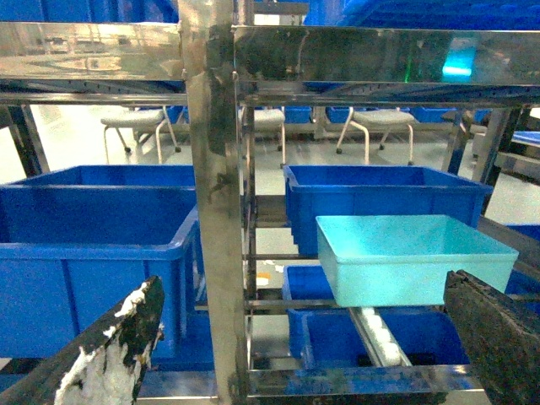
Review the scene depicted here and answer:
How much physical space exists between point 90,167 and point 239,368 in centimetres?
92.5

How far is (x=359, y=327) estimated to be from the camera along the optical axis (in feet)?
1.951

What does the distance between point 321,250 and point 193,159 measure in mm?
490

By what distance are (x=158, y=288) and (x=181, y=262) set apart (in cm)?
38.2

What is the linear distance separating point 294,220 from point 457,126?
0.614m

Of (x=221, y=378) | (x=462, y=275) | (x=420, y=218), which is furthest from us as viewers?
(x=420, y=218)

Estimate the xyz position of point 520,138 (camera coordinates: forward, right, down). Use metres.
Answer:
(1.043, 0.744, -0.216)

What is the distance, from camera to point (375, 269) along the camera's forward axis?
58.0 cm

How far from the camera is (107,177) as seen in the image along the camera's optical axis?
108.9 cm

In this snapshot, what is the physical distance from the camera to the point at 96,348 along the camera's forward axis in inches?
2.75

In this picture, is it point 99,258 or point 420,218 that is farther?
point 420,218

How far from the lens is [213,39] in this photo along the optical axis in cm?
24.6

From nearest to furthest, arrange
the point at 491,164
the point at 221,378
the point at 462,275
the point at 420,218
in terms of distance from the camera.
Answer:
the point at 462,275 → the point at 221,378 → the point at 420,218 → the point at 491,164

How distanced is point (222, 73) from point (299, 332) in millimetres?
888

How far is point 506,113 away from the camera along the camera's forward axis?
3.226 feet

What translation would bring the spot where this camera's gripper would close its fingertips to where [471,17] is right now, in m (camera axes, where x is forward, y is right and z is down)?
(0.188, 0.156, -0.185)

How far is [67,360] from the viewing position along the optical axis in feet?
0.221

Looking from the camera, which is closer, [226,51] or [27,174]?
[226,51]

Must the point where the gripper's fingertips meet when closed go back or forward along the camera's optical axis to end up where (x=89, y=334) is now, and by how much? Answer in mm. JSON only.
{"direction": "back", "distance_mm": 26}

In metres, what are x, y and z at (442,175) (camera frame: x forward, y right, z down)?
(1.020, 0.495, -0.101)

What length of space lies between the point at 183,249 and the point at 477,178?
3.283 ft

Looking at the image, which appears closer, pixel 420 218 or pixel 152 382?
pixel 152 382

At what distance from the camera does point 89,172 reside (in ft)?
3.544

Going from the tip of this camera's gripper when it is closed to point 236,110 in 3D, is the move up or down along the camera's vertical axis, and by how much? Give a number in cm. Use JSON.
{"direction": "up", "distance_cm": 10.3}

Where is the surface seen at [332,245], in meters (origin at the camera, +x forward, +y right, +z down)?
(0.624, 0.101, 0.066)

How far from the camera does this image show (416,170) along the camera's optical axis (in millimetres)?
1150

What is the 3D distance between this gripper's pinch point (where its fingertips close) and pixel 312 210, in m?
0.722
